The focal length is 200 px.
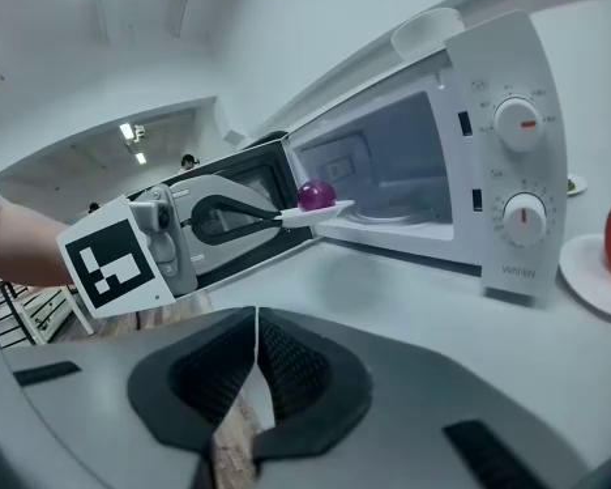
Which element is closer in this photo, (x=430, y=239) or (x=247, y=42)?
(x=430, y=239)

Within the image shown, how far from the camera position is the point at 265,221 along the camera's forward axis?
19.9 centimetres

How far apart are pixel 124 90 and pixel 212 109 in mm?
1218

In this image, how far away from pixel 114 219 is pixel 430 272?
36.4cm

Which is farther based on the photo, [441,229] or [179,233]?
[441,229]

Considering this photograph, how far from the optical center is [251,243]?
0.633 ft

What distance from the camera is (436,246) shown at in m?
0.257

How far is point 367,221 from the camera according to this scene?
14.63 inches

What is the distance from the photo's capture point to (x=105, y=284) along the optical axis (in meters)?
0.095

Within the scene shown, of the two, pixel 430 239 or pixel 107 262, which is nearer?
pixel 107 262

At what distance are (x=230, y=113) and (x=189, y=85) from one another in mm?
638

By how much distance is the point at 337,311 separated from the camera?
269 mm

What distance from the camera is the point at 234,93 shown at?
189.8 centimetres

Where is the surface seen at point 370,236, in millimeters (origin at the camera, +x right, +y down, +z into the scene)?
(113, -13, 349)

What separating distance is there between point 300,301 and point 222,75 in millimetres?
2924

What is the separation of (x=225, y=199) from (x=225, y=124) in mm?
2586

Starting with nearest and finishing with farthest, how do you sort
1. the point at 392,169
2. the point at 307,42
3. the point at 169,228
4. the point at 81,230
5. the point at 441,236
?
the point at 81,230 → the point at 169,228 → the point at 441,236 → the point at 392,169 → the point at 307,42

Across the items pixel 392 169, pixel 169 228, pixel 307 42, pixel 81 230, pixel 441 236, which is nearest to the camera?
pixel 81 230

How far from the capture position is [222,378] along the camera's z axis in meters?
0.079

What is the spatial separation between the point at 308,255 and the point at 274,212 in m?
0.245

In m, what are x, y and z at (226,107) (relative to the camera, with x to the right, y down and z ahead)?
(-0.930, -1.705, 1.956)

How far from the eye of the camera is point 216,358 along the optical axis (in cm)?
7.3

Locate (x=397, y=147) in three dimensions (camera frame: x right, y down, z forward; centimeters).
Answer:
(24.9, -24.2, 47.0)
